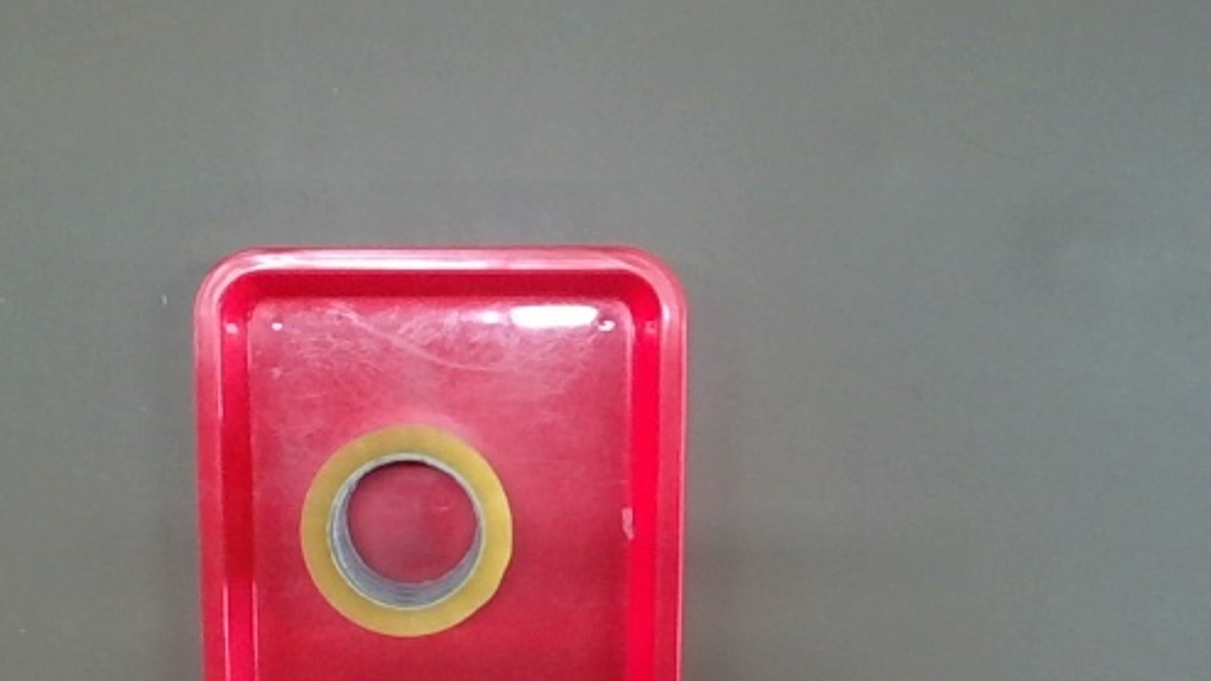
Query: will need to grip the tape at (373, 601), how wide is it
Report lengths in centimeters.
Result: Looks like 11.0 cm.
